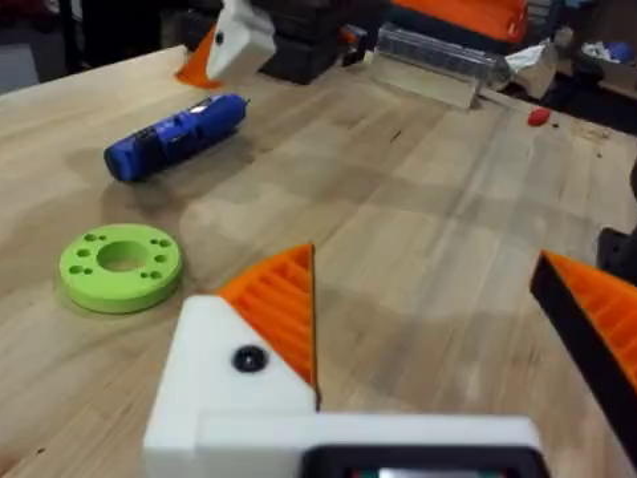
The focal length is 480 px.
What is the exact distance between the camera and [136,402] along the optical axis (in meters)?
0.30

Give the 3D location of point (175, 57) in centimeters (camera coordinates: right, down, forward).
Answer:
(-23.0, -29.2, 77.9)

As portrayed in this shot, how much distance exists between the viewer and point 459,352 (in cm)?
38.0

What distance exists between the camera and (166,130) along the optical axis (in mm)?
504

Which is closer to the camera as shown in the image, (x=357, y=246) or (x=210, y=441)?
(x=210, y=441)

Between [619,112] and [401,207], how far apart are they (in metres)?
1.27

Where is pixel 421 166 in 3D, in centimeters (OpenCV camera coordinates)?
(13.2, -9.3, 62.2)

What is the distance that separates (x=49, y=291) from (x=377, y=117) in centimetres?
51.8

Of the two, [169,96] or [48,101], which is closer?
[48,101]

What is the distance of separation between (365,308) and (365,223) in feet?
0.41

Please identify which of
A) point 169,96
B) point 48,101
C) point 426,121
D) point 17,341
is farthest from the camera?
point 426,121

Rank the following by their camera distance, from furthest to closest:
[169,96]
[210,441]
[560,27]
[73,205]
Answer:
[560,27], [169,96], [73,205], [210,441]

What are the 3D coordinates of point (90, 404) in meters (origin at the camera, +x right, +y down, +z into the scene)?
(-0.140, 0.101, 0.294)

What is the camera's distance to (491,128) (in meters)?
0.77

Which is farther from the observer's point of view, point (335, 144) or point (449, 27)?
point (449, 27)

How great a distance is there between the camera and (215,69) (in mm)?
405

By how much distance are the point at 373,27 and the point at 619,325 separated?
3.018 ft

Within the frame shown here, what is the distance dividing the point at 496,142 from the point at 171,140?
1.570ft

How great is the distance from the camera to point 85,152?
1.698ft

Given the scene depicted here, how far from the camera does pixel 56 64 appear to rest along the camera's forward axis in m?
2.00

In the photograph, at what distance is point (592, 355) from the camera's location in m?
0.16

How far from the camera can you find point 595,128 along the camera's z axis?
2.801ft

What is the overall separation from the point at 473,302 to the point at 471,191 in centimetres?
20.6
